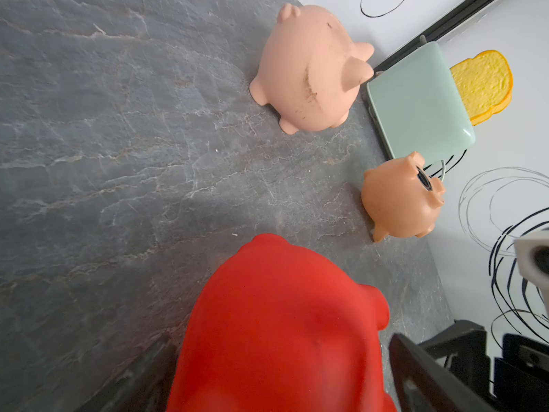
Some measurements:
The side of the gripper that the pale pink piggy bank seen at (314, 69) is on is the right.
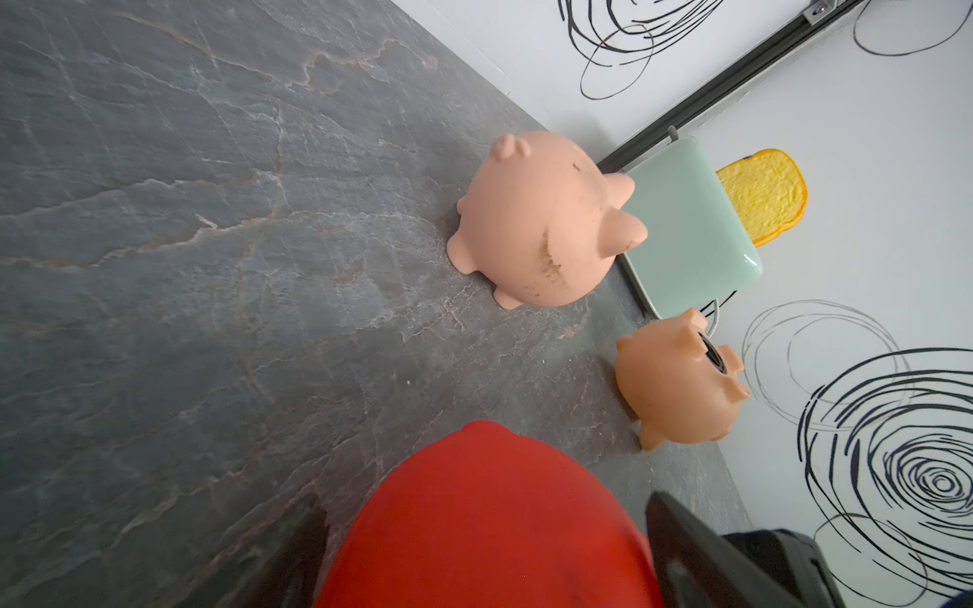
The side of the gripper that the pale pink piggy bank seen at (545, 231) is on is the right.
